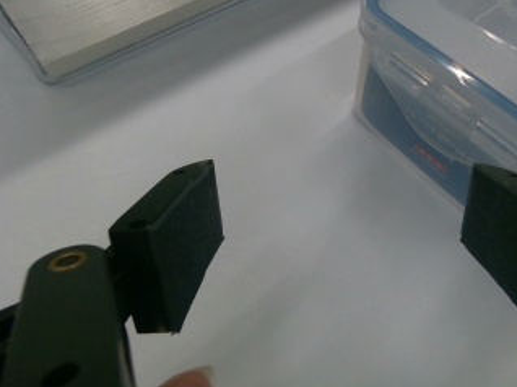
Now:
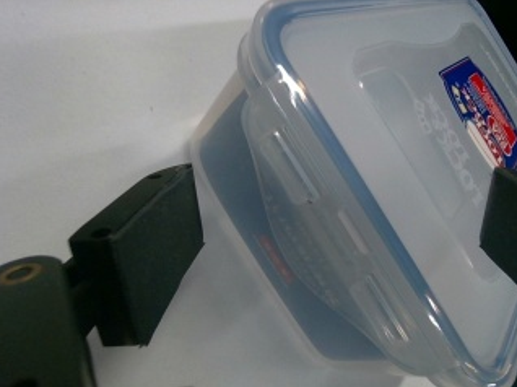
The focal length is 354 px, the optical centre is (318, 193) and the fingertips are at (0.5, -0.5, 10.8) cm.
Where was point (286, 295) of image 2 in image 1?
[448, 184]
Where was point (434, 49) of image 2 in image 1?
out of view
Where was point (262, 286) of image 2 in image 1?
[429, 188]
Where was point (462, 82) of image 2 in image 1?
out of view
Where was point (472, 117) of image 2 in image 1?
out of view
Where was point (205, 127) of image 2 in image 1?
[359, 90]
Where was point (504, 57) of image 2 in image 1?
out of view
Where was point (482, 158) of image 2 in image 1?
out of view
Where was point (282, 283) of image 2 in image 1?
[441, 176]
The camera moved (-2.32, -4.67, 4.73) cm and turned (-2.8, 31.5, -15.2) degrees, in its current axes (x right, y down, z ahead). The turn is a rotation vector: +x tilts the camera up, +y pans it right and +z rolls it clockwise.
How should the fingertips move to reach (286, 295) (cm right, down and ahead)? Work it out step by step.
Match in image 1: (448, 184)
Lens distortion: small
Without the rotation = (448, 184) rotated by (2.8, -31.5, 15.2) degrees = (249, 175)
Shift in y = 175 - 295 = -120 px
Pixels from centre = 175 - 193 = -18 px
Depth = (focal length * move down - pixels from centre * move ahead) / shift = (354 * (-4.67) - (-18) * 4.73) / (-120) = (-1653.18 - (-85.14)) / (-120) = -1568.04 / (-120) = 13.1 cm
Right of the camera = (x - centre x) * depth / focal length = (286 - 318) * 13.1 / 354 = -1.2 cm
Down from the camera = (y - centre y) * depth / focal length = (295 - 193) * 13.1 / 354 = 3.8 cm
From the fingertips = (right, down, depth) - fingertips = (-1.2, 3.8, 13.1) - (0.5, -0.5, 10.8) = (-1.7, 4.3, 2.3) cm
Between the fingers? no
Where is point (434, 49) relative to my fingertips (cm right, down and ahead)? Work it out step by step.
Match in image 1: out of view, so can't triangulate
Estimated depth ~ 14.3 cm
Right of the camera = (x - centre x) * depth / focal length = (434 - 318) * 14.3 / 354 = 4.7 cm
Down from the camera = (y - centre y) * depth / focal length = (49 - 193) * 14.3 / 354 = -5.8 cm
From the fingertips = (right, down, depth) - fingertips = (4.7, -5.8, 14.3) - (0.5, -0.5, 10.8) = (4.2, -5.3, 3.5) cm
Between the fingers? no
